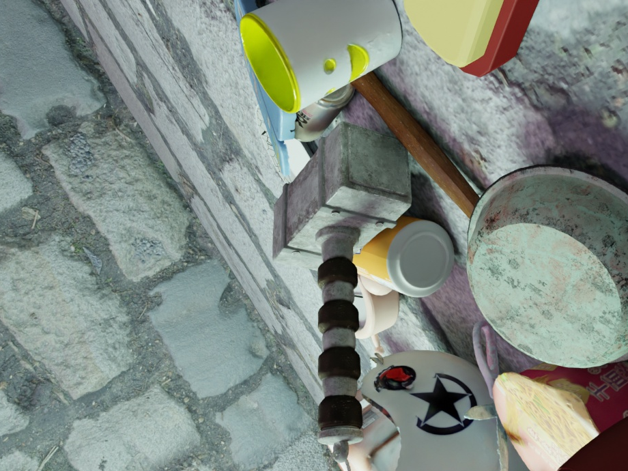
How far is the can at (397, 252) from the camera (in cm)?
68.7
